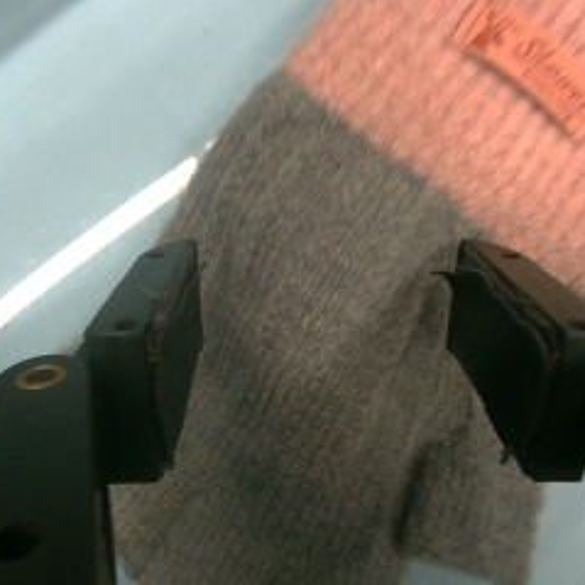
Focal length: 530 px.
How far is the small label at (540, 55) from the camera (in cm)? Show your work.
True size ~ 1.2 cm
Edges: (518, 85), (554, 38)
Size in pixels = sqrt((554 - 518)**2 + (85 - 38)**2) = 59 px
Distance = focal length * true size / size in pixels = 530 * 1.2 / 59 = 10.8 cm
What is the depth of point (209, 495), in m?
0.116
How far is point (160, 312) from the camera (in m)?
0.080
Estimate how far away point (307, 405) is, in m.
0.107
